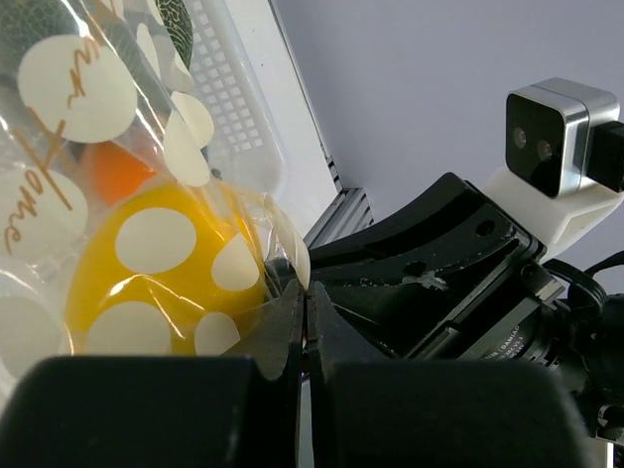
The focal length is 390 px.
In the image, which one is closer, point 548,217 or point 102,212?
point 102,212

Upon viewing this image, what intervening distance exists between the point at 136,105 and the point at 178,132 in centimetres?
1.6

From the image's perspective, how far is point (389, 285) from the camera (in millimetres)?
167

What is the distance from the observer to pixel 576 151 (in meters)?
0.155

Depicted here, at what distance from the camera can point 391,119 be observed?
635mm

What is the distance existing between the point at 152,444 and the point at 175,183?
12.2cm

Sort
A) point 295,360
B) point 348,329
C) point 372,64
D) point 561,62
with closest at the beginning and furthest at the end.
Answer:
point 295,360 → point 348,329 → point 561,62 → point 372,64

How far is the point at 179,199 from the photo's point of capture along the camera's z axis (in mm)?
138

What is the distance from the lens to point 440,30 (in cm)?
52.1

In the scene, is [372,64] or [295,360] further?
[372,64]

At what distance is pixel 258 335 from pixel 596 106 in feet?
0.509

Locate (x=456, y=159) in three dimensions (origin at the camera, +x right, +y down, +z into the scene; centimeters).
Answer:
(23.6, -12.2, 62.8)

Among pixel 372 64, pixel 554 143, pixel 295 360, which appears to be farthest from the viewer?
pixel 372 64

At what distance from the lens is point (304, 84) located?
64.9 cm

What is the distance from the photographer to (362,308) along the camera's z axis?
17.4cm

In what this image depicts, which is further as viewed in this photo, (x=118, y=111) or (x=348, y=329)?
(x=118, y=111)

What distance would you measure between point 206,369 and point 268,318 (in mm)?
68

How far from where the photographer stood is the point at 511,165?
19.4cm

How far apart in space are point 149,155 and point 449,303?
13.4cm

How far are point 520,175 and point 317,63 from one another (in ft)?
1.684

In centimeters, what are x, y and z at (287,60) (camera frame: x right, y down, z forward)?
(-3.6, -25.4, 56.8)

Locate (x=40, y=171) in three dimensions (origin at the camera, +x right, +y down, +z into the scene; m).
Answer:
(-0.088, -0.020, 0.125)

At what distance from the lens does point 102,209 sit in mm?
132
